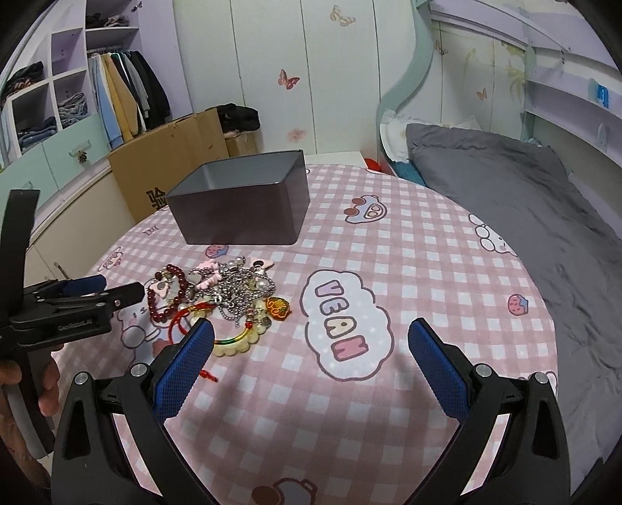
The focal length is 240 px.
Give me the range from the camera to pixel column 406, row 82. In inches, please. Approximately 40 inches.
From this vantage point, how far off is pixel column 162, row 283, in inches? Approximately 9 inches.
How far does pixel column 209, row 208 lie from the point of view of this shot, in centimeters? Approximately 22 centimeters.
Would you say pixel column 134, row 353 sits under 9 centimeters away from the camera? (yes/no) No.
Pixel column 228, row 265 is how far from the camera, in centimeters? Approximately 22 centimeters.
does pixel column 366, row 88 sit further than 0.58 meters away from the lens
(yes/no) Yes.
